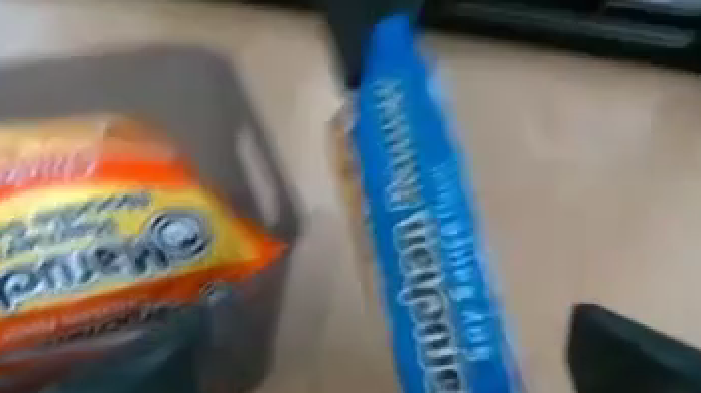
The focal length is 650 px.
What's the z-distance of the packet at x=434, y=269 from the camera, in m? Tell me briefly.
The packet at x=434, y=269 has a depth from the camera of 0.152 m.

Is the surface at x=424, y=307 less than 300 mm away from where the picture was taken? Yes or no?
Yes.

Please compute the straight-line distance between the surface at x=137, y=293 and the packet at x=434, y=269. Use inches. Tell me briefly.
The distance of the surface at x=137, y=293 from the packet at x=434, y=269 is about 4.1 in.

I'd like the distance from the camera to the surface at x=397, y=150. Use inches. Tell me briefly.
The surface at x=397, y=150 sits 6.7 in from the camera.

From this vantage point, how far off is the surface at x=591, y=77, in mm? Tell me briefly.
The camera sees the surface at x=591, y=77 at a depth of 461 mm.

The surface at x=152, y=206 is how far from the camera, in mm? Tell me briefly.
In this image, the depth of the surface at x=152, y=206 is roughly 228 mm.

